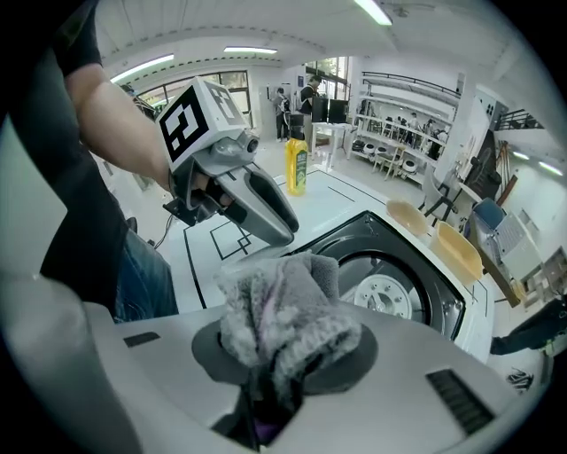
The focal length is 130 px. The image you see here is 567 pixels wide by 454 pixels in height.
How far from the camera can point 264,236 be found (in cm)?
14.0

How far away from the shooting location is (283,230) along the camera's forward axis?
0.141 meters

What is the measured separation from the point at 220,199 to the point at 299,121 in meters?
0.272

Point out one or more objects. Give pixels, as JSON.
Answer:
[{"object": "round metal burner", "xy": [386, 292]}]

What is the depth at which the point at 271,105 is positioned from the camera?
3437 millimetres

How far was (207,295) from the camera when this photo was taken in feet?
0.663

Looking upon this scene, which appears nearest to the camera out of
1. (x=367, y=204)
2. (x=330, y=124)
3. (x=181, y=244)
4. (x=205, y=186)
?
(x=205, y=186)

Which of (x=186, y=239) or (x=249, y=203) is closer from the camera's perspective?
(x=249, y=203)

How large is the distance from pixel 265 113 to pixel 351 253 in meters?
5.130

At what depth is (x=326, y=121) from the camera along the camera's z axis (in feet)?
7.120

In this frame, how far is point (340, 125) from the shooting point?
2042mm

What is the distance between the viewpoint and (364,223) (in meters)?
0.190

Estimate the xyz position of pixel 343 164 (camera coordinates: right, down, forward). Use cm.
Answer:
(126.9, -141.4, 264.6)

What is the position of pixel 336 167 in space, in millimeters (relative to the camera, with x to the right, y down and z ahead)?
(1055, -1285, 2551)

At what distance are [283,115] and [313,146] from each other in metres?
1.926

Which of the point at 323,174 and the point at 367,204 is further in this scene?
the point at 323,174

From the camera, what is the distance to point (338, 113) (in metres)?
1.991

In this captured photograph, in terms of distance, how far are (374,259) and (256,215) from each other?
159mm
